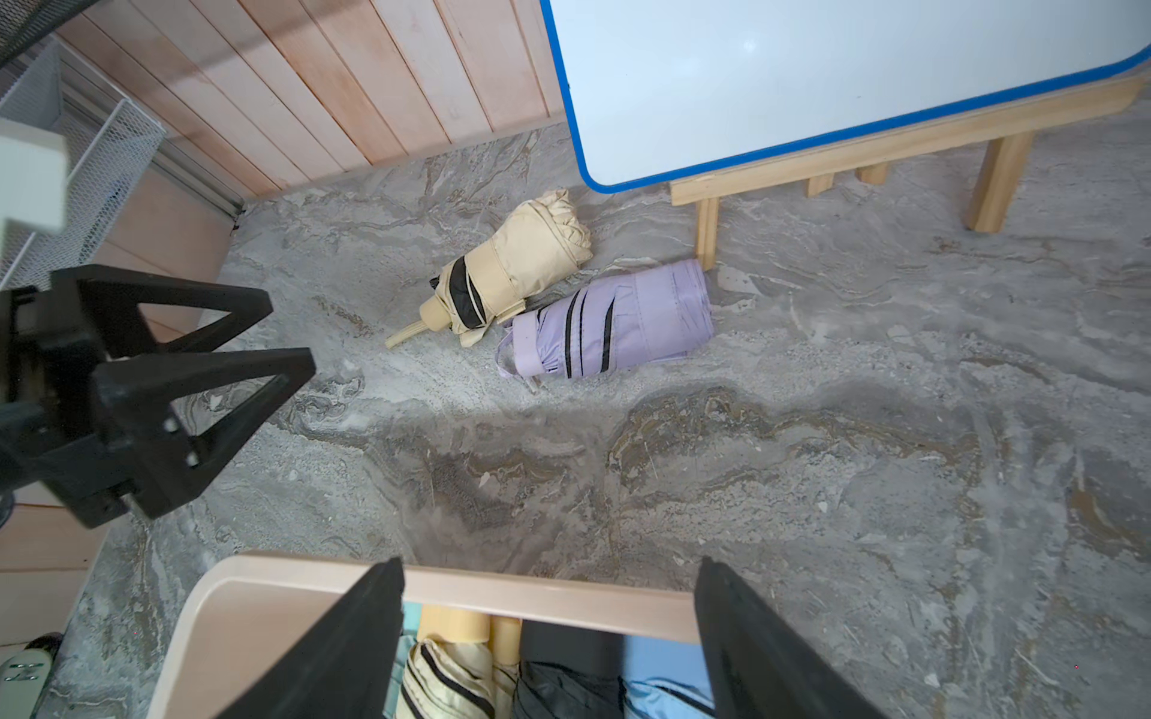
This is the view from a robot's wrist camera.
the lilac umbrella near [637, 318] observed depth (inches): 11.8
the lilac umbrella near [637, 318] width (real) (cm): 6.7
